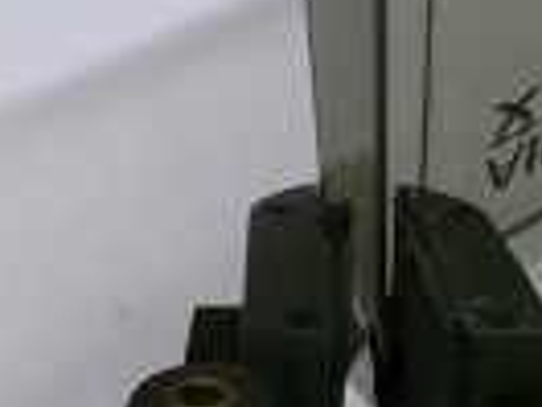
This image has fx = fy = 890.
Prompt: What's the camera depth reading for point (273, 261)?
Response: 98 mm.

Prompt: How far apart, point to point, are point (273, 261) and point (43, 39)?
Response: 132 mm.

Prompt: Depth-wise, which is further back, point (43, 39) or point (433, 14)?
Response: Point (43, 39).

Prompt: Which one's further back, point (219, 80) or point (424, 228)?
Response: Point (219, 80).

